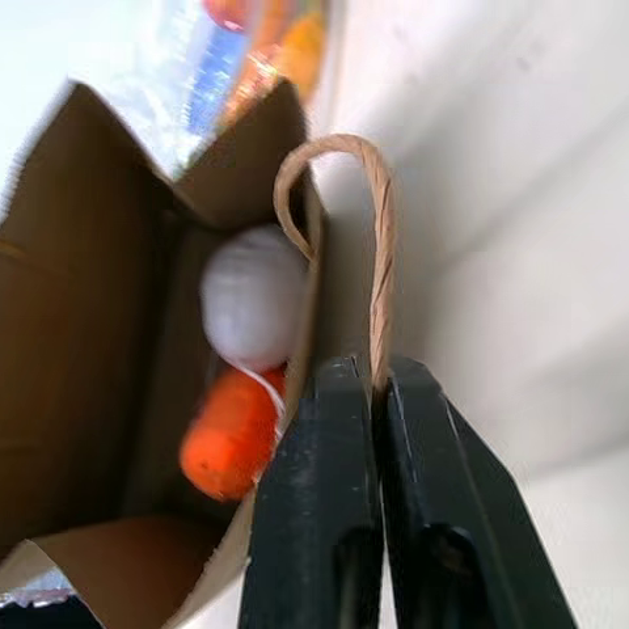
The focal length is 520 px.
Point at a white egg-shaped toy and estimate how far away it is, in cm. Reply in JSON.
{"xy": [254, 275], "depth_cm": 24.7}
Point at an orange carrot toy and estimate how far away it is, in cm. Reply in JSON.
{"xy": [228, 444], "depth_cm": 24.3}
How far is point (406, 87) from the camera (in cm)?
27.3
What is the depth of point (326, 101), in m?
0.36
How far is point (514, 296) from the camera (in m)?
0.17
